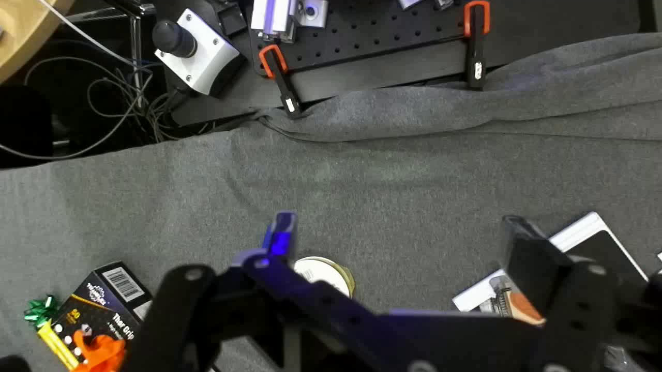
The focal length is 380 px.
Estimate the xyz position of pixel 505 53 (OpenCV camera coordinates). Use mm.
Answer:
(216, -166, 471)

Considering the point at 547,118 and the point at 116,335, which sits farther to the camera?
the point at 116,335

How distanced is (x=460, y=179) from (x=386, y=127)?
116 mm

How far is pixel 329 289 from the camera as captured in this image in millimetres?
95

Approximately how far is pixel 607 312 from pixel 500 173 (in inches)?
16.49

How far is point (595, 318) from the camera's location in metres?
0.09

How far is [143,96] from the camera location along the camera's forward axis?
1.906 feet

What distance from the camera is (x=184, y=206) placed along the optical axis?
560 millimetres

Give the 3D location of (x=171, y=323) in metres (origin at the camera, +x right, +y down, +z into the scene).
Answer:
(-0.037, 0.031, 0.088)

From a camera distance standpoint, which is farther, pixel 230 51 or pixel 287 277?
pixel 230 51

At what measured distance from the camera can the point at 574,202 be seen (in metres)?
0.46

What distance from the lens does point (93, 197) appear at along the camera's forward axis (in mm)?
587

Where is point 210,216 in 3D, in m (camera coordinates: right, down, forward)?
(-0.175, 0.041, 0.553)

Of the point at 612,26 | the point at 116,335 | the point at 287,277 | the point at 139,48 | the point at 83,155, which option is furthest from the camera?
the point at 83,155

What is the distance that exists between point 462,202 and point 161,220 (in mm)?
431

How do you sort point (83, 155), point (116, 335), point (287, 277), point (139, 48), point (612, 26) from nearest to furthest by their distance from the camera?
1. point (287, 277)
2. point (612, 26)
3. point (116, 335)
4. point (139, 48)
5. point (83, 155)

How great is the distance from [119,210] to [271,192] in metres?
0.24

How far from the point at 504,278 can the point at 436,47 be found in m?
0.30

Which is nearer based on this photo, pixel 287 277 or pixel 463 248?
pixel 287 277

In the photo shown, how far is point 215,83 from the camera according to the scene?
0.53 meters

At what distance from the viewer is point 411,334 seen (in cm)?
8.6

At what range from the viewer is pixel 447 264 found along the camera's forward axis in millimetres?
495

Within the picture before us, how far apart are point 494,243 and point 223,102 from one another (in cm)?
41.7
